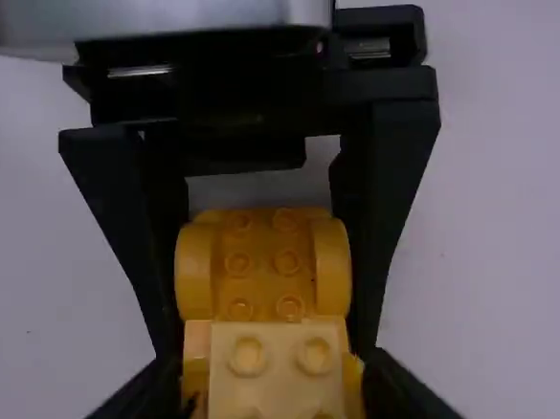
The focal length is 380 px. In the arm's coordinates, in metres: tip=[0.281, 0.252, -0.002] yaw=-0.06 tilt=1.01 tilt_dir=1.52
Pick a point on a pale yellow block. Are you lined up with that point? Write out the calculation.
Pale yellow block: pixel (284, 386)
Where the gripper would land, going straight down: (274, 371)
Gap right in the picture ≈ 0.002 m
Gap up in the picture ≈ -0.005 m
Picture right, in the arm's axes = (cos(yaw), sin(yaw)) = (cos(-0.06), sin(-0.06)) = (0.998, -0.060)
Picture up, in the arm's axes = (-sin(yaw), cos(yaw)) = (0.060, 0.998)
Move = gap right * picture right + gap up * picture up = 0.002 * (0.998, -0.060) + (-0.005) * (0.060, 0.998) = (0.002, -0.005) m
New position = tip + move = (0.281, 0.252) + (0.002, -0.005) = (0.283, 0.247) m
Distance to move = sqrt(0.002^2 + (-0.005)^2) = 0.005 m
Lined up (within 0.02 m)? 0.005 < 0.02, so yes
